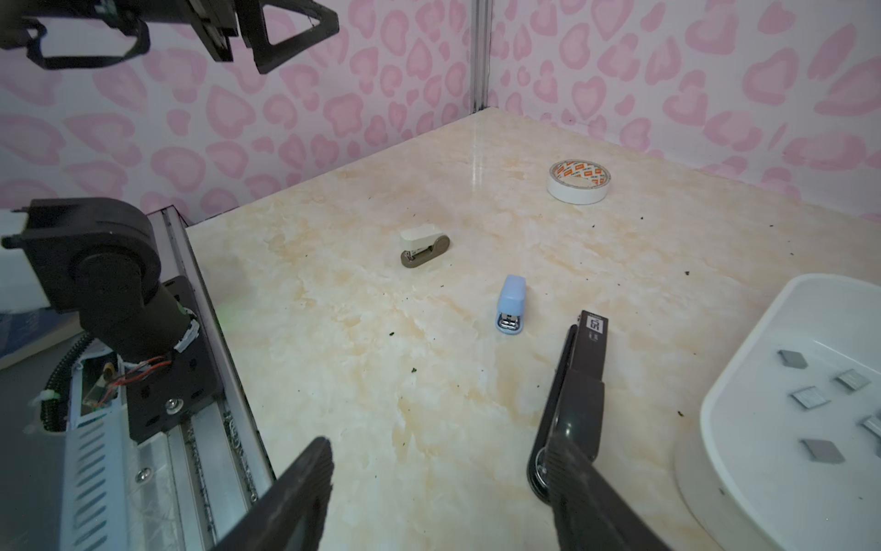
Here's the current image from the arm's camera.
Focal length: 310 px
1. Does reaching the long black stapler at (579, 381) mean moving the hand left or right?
right
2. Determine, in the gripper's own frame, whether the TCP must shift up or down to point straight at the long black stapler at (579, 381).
down
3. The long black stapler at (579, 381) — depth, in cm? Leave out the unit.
22.1
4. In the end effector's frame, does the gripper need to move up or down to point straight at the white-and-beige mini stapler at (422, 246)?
down
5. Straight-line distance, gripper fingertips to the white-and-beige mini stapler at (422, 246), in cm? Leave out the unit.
30.2
